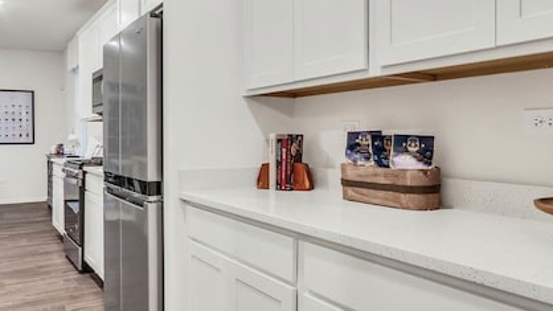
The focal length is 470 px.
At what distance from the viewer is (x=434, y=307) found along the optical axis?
0.98 metres

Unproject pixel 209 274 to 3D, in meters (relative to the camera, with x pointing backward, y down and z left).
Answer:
(-1.84, 0.46, 0.26)

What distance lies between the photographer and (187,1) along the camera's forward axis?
203 centimetres

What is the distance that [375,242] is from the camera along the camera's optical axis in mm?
1084

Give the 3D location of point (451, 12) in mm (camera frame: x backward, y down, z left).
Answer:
(-1272, -391, -478)

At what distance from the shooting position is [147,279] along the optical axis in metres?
2.13

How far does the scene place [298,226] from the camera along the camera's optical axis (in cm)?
133

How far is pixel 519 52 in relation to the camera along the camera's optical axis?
1155mm

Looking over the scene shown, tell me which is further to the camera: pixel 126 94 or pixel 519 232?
pixel 126 94

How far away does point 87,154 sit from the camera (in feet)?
20.1

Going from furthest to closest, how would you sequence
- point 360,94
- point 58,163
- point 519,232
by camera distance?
point 58,163 > point 360,94 > point 519,232

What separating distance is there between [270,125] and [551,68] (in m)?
1.25

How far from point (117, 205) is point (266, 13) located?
1272 millimetres

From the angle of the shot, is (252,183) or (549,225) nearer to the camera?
(549,225)

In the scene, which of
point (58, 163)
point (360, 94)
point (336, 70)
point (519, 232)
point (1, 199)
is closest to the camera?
point (519, 232)

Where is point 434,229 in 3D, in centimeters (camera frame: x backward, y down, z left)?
(-123, 19, -41)

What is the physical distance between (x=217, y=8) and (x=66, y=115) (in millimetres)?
6590

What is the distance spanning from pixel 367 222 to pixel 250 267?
0.47 metres

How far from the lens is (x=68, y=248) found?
4073mm

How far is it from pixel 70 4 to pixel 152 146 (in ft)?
12.4

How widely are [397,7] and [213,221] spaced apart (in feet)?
3.36

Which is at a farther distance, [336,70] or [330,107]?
[330,107]

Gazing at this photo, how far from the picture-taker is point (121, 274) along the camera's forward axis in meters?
2.44
